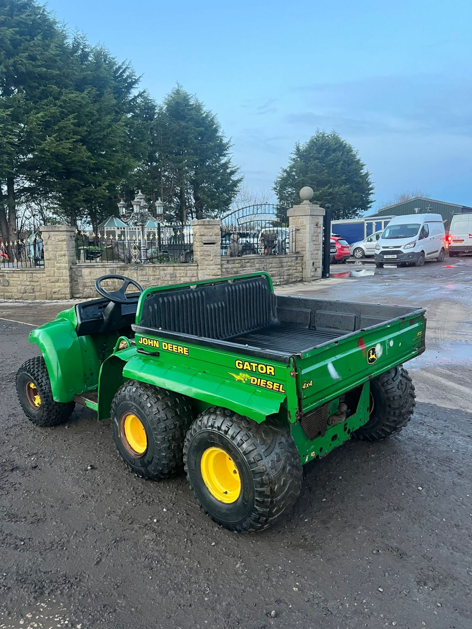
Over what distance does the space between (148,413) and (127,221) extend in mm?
27019

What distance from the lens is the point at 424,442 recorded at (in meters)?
3.93

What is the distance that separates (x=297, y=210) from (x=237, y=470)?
1417 cm

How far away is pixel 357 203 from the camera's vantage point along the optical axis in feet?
150

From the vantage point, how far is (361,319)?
4.20m

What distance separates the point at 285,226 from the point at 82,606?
48.7 ft

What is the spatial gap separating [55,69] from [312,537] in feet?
84.6

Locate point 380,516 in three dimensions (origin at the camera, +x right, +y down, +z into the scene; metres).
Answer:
(0.94, 1.32, 2.90)

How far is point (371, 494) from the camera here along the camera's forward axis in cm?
313

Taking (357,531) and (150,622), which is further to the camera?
(357,531)

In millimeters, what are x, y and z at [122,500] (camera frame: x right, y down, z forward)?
(-802, 1317, 3139)

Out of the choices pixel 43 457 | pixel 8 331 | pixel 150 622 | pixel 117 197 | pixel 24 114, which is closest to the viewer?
pixel 150 622

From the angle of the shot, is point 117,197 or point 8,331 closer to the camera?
point 8,331

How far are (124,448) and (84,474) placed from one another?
442 millimetres

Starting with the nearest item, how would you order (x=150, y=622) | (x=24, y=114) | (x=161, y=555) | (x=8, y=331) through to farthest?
(x=150, y=622) → (x=161, y=555) → (x=8, y=331) → (x=24, y=114)

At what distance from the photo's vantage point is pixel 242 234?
15070 millimetres

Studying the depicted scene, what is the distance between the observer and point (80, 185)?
2342cm

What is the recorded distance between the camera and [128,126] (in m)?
30.0

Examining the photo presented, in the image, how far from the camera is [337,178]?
44156mm

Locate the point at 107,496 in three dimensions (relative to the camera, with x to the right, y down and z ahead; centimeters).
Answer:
(-92, 131, 319)

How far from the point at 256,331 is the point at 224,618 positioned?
2.71 meters

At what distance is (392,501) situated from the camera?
10.0 ft

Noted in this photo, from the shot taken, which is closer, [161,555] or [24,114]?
[161,555]
